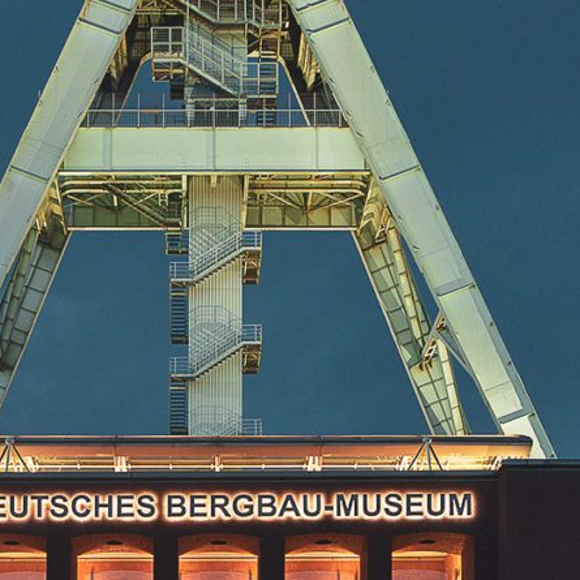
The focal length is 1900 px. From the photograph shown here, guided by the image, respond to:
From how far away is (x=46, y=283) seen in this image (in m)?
53.7

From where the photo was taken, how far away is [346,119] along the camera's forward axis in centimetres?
5089

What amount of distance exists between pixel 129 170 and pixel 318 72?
21.4ft

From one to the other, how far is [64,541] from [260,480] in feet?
14.6

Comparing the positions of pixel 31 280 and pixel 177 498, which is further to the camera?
pixel 31 280

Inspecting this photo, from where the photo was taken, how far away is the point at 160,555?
133 feet

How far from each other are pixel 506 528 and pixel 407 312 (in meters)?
14.9

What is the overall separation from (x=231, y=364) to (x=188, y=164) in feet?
17.7

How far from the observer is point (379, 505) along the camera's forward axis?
4071 centimetres

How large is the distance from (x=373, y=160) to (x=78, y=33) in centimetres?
852

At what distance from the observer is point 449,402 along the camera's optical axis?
5257cm

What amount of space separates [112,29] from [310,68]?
6100 mm

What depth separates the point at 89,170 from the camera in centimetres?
5017

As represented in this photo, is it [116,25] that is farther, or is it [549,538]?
[116,25]

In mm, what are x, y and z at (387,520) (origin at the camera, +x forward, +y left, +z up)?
(40706, -2100, -4949)

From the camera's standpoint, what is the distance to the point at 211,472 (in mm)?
41196

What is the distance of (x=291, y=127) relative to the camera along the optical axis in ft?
168

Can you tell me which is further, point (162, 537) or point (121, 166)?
point (121, 166)

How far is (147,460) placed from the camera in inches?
1697

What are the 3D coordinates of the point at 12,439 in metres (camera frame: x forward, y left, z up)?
(42.52, 6.27, -3.38)

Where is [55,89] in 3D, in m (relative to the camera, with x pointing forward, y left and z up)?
(50.01, 6.18, 5.29)
